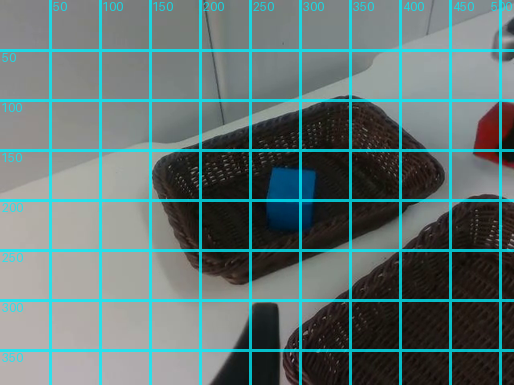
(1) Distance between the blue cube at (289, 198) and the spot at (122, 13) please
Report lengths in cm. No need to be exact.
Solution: 30 centimetres
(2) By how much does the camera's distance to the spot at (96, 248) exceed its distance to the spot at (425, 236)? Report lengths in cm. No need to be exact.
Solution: 10 centimetres
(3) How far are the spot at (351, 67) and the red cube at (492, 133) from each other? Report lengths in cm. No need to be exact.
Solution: 35 centimetres
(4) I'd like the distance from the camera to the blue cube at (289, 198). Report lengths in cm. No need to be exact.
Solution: 52 centimetres
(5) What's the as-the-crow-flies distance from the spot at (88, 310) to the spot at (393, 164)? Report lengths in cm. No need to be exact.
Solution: 38 centimetres
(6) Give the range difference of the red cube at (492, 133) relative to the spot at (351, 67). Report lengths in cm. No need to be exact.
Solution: -30 centimetres
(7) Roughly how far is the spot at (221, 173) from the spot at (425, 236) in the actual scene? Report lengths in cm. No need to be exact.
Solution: 25 centimetres
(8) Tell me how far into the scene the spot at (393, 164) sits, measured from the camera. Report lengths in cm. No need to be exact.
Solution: 59 centimetres
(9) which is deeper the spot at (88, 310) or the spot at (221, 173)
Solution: the spot at (221, 173)
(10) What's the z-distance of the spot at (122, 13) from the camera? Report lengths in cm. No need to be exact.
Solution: 58 centimetres
